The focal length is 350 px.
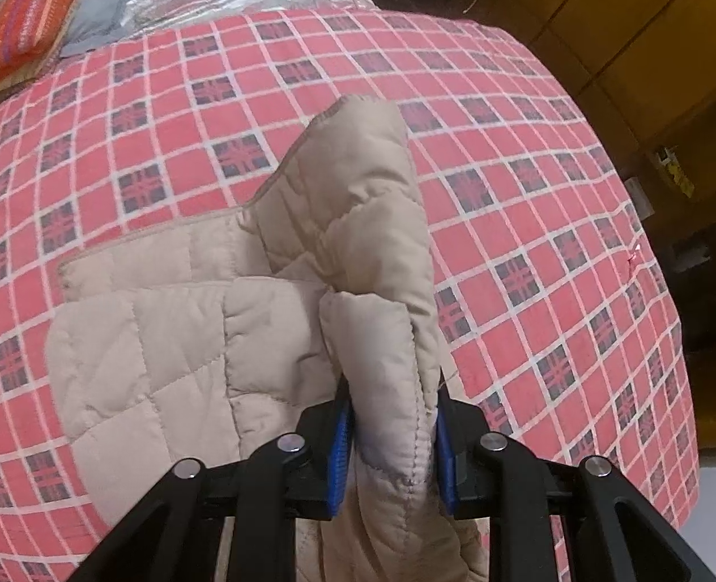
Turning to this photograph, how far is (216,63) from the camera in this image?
31.9 centimetres

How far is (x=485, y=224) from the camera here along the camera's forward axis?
32.1 cm

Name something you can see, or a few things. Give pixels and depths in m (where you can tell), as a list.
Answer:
- woven red checked bedspread (504, 196): 0.338 m
- pillow (23, 43)
- jacket (301, 332)

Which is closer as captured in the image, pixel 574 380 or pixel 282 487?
pixel 282 487

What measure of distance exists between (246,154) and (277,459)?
0.28 meters

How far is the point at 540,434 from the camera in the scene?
0.27 m

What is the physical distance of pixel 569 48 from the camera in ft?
3.31

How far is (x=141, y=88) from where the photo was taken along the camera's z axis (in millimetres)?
290

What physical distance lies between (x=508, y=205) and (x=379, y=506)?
330mm

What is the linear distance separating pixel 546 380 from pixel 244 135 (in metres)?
0.37

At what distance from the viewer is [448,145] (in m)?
0.34

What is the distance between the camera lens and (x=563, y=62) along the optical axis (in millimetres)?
1065

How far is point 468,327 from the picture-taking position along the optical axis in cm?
28.5

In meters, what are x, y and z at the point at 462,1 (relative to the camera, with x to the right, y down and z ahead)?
(0.540, -1.629, 1.389)

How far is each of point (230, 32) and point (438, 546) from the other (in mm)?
525

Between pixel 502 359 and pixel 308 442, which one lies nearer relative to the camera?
pixel 308 442

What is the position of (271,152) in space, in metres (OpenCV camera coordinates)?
(-0.082, -0.126, 0.296)
